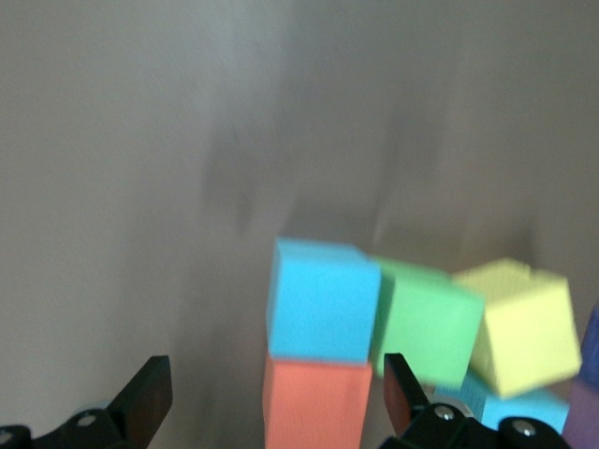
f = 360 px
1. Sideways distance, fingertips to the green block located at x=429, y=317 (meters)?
Right: 0.089 meters
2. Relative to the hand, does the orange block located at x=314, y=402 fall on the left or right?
Right
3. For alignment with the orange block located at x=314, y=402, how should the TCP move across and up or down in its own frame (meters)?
Right: 0.019 meters, then down: 0.048 meters
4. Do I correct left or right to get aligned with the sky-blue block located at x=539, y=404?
Right
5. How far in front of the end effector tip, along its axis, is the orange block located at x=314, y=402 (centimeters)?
4.0 centimeters
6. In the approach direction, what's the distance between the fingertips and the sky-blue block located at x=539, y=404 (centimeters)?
6.5 centimeters
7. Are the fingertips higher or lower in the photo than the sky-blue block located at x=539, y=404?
Higher
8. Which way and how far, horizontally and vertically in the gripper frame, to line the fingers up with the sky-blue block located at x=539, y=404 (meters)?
Right: 0.169 meters, then down: 0.067 meters
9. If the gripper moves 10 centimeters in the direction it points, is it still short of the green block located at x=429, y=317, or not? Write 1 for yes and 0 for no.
0
